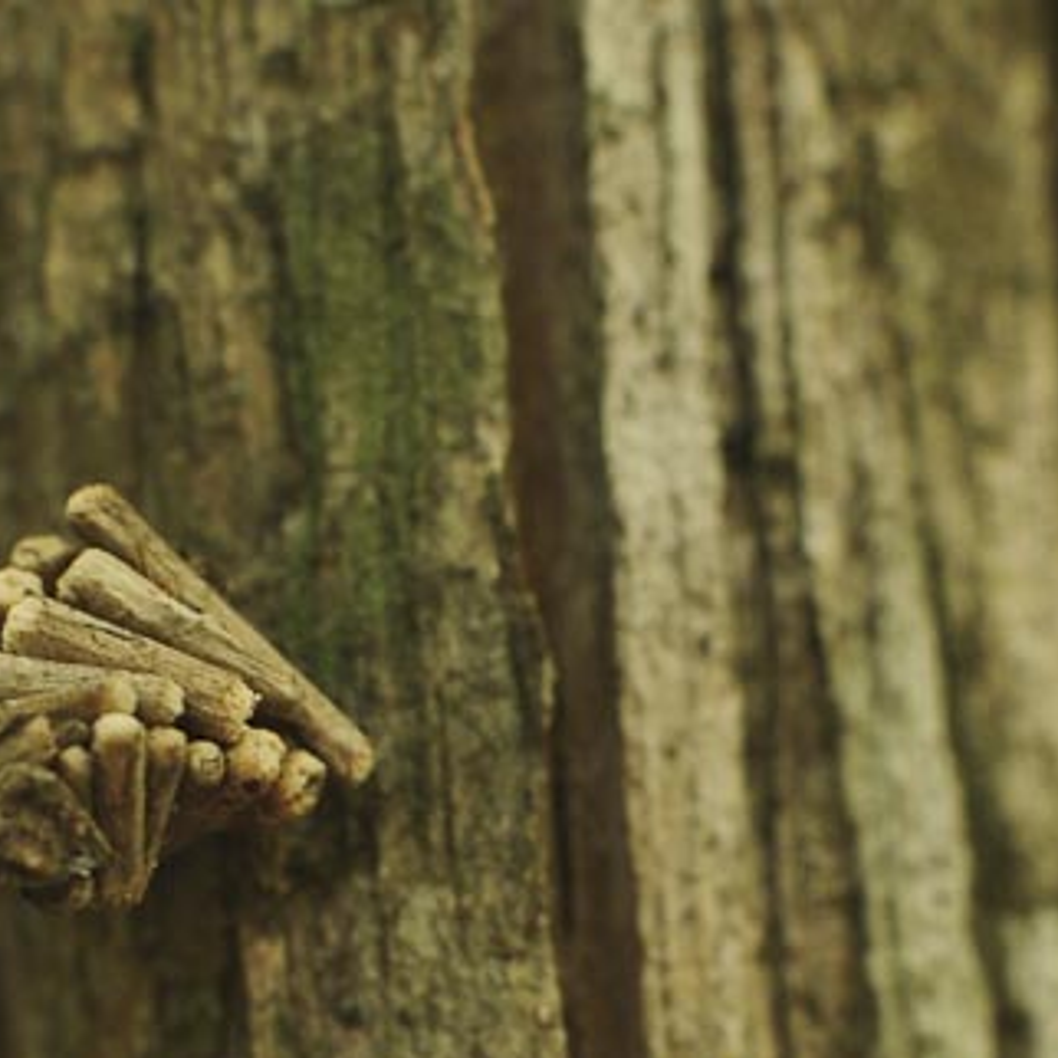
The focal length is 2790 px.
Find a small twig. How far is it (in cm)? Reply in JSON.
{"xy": [225, 619], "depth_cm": 11.6}
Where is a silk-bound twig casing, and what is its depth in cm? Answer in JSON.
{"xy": [123, 714], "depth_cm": 10.8}
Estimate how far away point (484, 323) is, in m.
0.120
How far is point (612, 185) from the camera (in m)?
0.121
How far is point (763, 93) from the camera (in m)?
0.123
